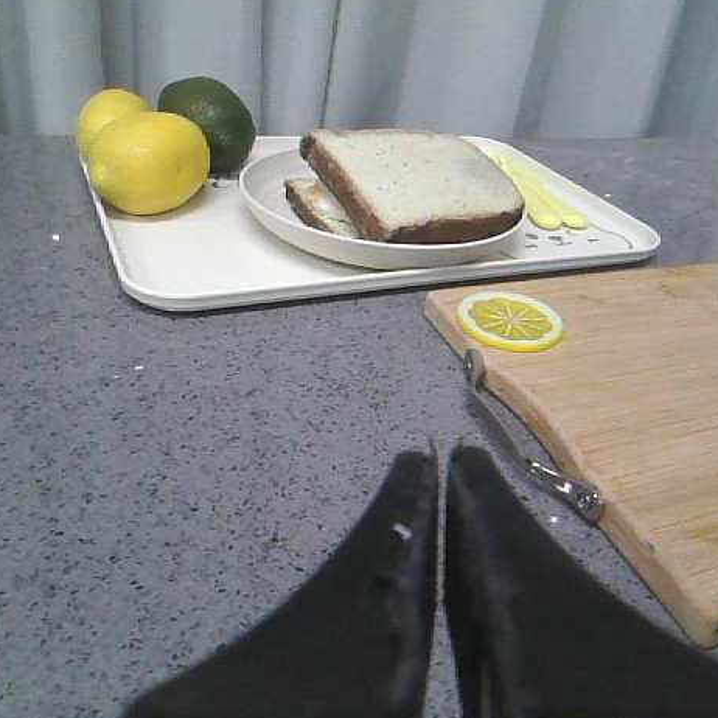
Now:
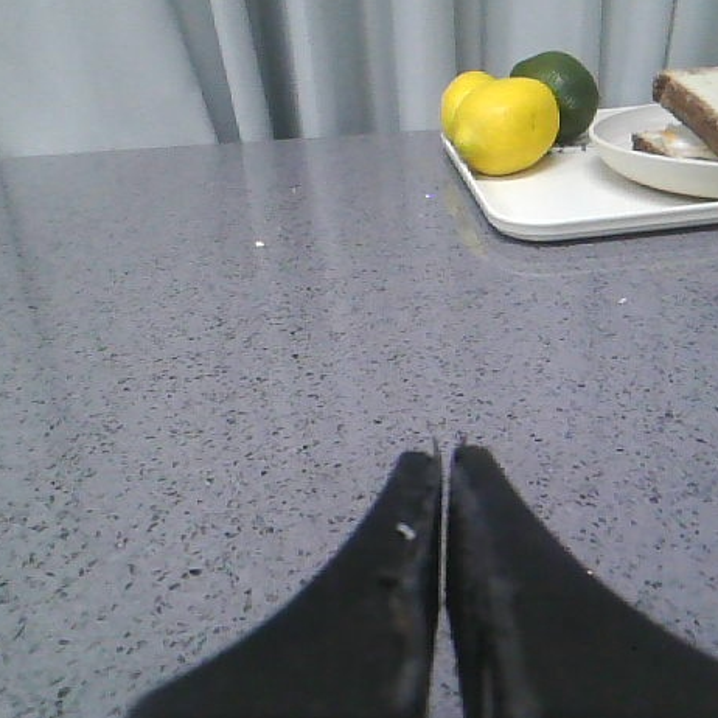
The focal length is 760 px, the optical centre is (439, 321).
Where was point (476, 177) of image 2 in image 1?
[115, 219]
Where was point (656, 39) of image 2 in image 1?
[316, 69]
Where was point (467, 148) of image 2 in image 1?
[102, 187]
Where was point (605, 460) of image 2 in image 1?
[204, 606]
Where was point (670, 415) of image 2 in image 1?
[276, 540]
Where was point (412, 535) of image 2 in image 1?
on the gripper
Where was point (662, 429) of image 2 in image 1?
[266, 558]
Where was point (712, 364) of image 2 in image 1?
[323, 471]
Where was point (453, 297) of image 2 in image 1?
[68, 391]
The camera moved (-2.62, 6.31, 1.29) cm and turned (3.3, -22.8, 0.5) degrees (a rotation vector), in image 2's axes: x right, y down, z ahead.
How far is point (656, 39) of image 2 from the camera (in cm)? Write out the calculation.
Same point in image 1: (316, 69)
Lens distortion: small
Without the rotation = (316, 69) rotated by (-3.3, 22.8, -0.5) degrees = (620, 114)
Shift in y = 114 - 39 = 75 px
Pixels from centre = 114 - 321 = -207 px
Depth = (focal length × move down - pixels from centre × move ahead) / shift = (760 × 6.31 - (-207) × 1.29) / 75 = (4795.6 - (-267.03)) / 75 = 5062.63 / 75 = 67.5 cm
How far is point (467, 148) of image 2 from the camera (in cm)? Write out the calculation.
Same point in image 1: (102, 187)
Lens distortion: small
Without the rotation = (102, 187) rotated by (-3.3, 22.8, -0.5) degrees = (425, 243)
Shift in y = 243 - 148 = 95 px
Pixels from centre = 243 - 321 = -78 px
Depth = (focal length × move down - pixels from centre × move ahead) / shift = (760 × 6.31 - (-78) × 1.29) / 95 = (4795.6 - (-100.62)) / 95 = 4896.22 / 95 = 51.5 cm
